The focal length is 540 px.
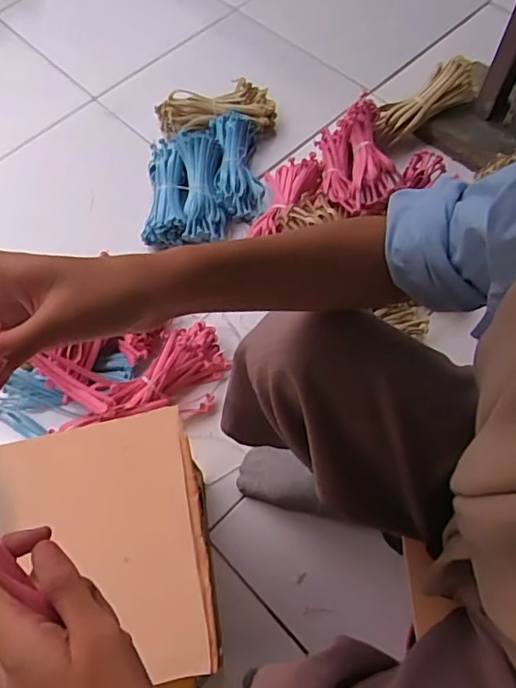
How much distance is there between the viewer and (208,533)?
71.6cm

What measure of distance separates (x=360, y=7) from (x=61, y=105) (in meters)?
0.68

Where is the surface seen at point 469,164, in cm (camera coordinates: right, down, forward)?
(36.0, -30.7, 91.8)

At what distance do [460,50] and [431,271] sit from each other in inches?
38.57

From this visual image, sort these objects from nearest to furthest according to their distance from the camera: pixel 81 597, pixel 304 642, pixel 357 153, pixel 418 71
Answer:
pixel 81 597 → pixel 304 642 → pixel 357 153 → pixel 418 71

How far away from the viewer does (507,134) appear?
3.009ft

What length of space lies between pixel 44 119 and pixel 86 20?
1.110 ft

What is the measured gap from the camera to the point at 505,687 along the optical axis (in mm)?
385

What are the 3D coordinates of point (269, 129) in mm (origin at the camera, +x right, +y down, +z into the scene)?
(21, -393, 985)

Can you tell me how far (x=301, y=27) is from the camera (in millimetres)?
1164

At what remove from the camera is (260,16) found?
115.1cm

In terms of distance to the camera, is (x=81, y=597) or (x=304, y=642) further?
(x=304, y=642)

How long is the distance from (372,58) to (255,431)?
1.07 m

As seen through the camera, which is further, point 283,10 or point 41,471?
point 283,10

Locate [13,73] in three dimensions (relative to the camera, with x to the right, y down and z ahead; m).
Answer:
(-0.526, -0.582, 1.159)

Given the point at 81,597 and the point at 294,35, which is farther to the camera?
the point at 294,35

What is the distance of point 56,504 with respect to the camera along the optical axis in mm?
491

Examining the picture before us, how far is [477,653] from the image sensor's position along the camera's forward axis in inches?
16.21

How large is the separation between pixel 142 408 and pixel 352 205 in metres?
0.45

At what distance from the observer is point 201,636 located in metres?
0.45

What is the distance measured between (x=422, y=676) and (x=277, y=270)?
310 millimetres

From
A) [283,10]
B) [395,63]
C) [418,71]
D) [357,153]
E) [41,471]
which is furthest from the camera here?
[395,63]

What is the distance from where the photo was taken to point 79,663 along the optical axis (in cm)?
22.4
